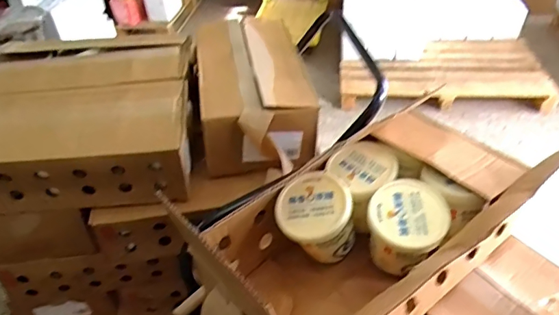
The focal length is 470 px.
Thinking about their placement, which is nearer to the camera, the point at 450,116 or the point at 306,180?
the point at 306,180

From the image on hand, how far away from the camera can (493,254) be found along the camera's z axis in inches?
31.30

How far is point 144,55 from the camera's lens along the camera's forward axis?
3.650 ft

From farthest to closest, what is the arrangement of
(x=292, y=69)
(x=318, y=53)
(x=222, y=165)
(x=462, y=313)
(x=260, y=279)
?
(x=318, y=53) → (x=292, y=69) → (x=222, y=165) → (x=260, y=279) → (x=462, y=313)

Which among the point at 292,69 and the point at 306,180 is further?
the point at 292,69

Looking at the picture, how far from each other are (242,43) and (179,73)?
0.21 meters

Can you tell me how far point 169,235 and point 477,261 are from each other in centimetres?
63.0

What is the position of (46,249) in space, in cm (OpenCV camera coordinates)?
(-51.6, 20.4, 103.1)

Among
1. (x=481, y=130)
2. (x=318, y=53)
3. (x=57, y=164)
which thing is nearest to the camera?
(x=57, y=164)

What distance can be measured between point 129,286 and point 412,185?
0.76m

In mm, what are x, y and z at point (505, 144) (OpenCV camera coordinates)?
(1061, -63, 2192)

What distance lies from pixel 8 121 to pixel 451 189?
2.630 feet

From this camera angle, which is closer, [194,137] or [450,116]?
[194,137]

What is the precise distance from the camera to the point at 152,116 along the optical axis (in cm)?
102.2

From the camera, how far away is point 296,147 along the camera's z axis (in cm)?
101.9

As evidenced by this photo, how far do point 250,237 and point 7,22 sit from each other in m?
1.76

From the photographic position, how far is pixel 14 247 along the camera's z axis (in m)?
1.02

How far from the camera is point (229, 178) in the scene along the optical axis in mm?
1013

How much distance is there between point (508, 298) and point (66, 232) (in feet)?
2.85

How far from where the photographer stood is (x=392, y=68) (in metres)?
2.41

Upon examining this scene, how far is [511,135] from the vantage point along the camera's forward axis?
7.252 feet

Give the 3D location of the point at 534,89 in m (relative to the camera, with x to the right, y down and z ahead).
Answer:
(1.245, -0.332, 2.273)

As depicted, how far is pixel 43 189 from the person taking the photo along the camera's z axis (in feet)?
3.03
